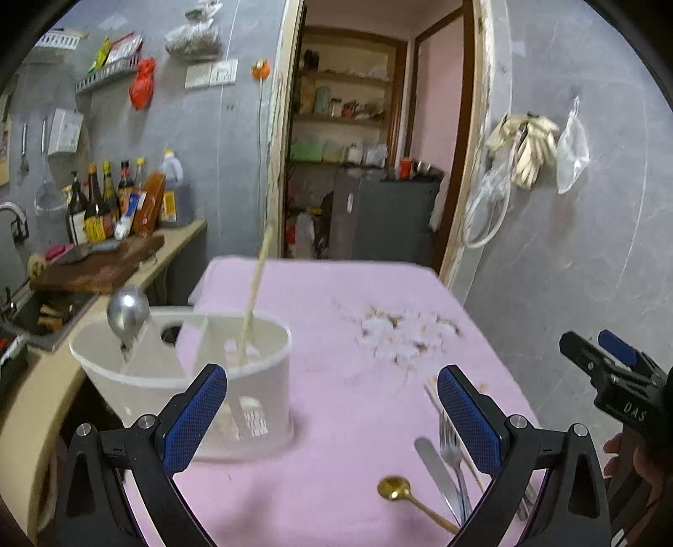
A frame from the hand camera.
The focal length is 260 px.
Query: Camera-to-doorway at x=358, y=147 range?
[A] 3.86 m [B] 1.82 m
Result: B
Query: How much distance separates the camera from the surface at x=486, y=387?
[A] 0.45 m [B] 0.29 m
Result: B
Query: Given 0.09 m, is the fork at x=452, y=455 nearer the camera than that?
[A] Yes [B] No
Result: B
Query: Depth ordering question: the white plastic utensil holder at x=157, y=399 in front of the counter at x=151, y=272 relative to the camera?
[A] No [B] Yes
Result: B
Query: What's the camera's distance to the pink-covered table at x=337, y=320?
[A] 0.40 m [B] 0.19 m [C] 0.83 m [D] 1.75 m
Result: A
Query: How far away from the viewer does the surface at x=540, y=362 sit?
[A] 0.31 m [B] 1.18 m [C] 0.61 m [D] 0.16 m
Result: C
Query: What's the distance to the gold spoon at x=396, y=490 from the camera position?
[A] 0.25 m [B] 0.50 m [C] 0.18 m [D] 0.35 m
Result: C
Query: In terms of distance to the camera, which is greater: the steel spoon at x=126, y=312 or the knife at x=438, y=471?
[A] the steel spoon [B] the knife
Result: B
